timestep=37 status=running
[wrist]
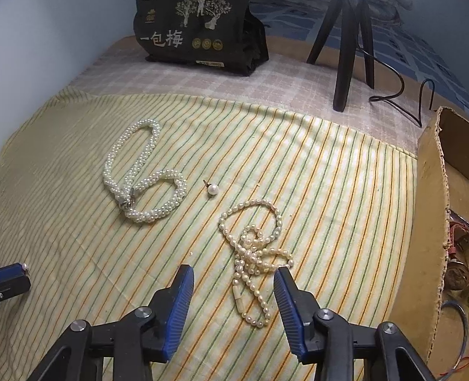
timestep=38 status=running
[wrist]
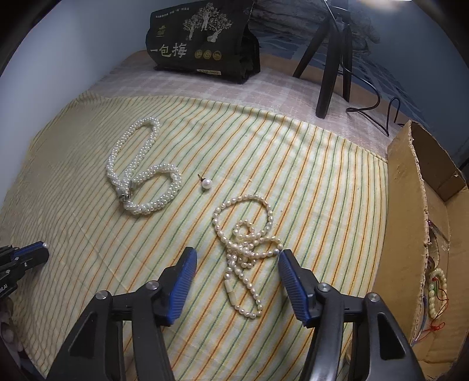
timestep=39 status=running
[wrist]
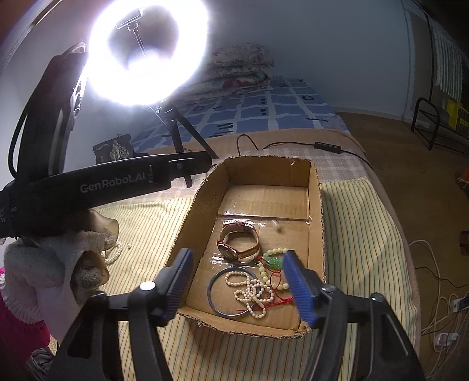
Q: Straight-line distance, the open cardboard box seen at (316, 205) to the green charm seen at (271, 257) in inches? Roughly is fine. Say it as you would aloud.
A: four inches
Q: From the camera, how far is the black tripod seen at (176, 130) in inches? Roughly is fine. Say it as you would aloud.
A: fourteen inches
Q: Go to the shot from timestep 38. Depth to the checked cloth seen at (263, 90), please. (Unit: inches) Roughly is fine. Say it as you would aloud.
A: nine inches
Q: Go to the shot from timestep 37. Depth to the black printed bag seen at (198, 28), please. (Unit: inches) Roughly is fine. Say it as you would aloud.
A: ten inches
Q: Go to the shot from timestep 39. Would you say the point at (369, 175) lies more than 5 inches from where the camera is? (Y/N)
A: Y
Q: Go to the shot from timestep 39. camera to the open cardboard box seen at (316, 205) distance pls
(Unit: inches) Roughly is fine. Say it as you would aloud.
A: nine inches
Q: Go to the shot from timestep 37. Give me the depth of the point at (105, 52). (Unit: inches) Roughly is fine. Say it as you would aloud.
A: seventeen inches
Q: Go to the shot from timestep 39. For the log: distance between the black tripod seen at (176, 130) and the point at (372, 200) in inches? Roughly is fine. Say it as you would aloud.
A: sixteen inches
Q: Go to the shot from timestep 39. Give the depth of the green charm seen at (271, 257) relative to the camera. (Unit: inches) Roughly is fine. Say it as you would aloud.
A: nine inches
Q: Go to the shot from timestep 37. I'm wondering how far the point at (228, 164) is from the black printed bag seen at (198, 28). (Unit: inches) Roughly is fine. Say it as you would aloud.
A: nine inches
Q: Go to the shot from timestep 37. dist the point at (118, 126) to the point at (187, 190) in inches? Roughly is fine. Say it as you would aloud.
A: six inches
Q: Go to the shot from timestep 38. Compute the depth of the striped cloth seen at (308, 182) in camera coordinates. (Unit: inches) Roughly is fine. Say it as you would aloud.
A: six inches
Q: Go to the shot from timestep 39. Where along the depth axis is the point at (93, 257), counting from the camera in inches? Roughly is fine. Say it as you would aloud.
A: four inches
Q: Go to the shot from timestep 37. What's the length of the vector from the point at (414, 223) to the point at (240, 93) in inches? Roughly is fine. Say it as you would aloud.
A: nine inches
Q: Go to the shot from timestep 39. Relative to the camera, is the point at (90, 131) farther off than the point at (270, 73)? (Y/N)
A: N
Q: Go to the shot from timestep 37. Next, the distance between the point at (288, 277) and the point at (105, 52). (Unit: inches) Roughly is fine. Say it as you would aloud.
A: twenty-five inches
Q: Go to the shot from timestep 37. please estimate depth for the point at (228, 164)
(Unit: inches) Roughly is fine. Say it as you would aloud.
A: eight inches
